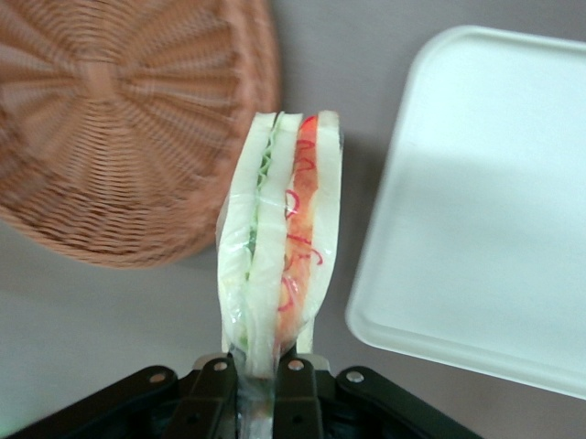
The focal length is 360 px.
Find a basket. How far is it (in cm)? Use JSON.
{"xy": [118, 127], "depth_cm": 29.4}
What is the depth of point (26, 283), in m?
0.397
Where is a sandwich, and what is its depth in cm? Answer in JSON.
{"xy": [279, 239], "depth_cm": 13.7}
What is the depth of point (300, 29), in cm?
25.2
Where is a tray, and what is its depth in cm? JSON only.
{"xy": [486, 201], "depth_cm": 27.3}
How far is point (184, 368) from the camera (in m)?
0.403
